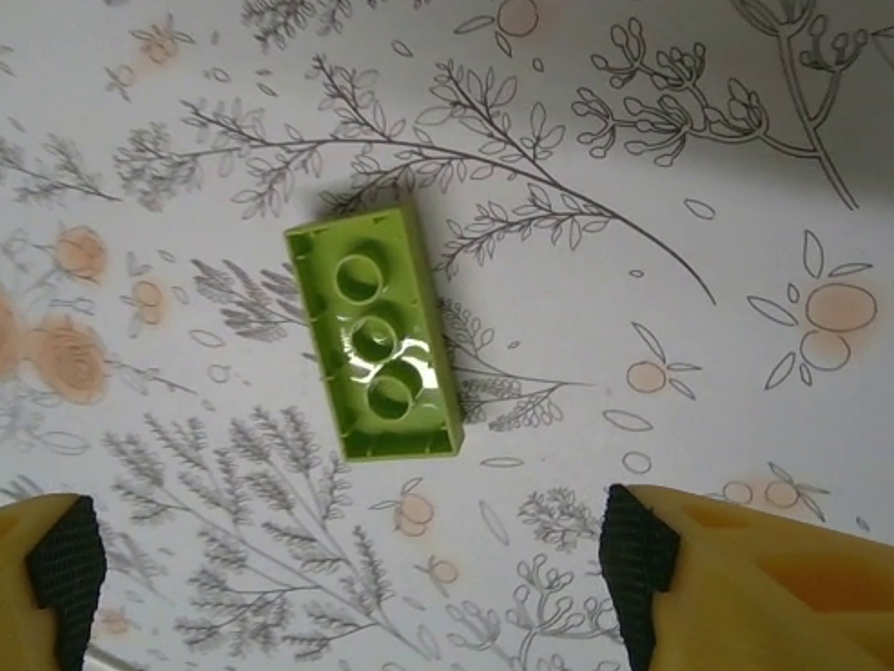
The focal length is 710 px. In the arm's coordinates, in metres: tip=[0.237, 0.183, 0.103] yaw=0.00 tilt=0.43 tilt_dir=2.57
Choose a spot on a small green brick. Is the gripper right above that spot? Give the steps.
Small green brick: pixel (363, 271)
Going straight down, the gripper lands at: (480, 319)
Error right in the image: about -0.028 m
Error up in the image: about 0.013 m
Image right, in the arm's axes = (cos(yaw), sin(yaw)) = (cos(0.00), sin(0.00)) = (1.000, 0.000)
Image up, in the arm's axes = (-sin(yaw), cos(yaw)) = (0.000, 1.000)
Move = error right * image right + error up * image up = -0.028 * (1.000, 0.000) + 0.013 * (0.000, 1.000) = (-0.028, 0.013) m
Target = tip + move = (0.237, 0.183) + (-0.028, 0.013) = (0.209, 0.196) m
Length of the move = sqrt((-0.028)^2 + 0.013^2) = 0.031 m
Lined up (within 0.02 m)? 0.031 >= 0.02, so no
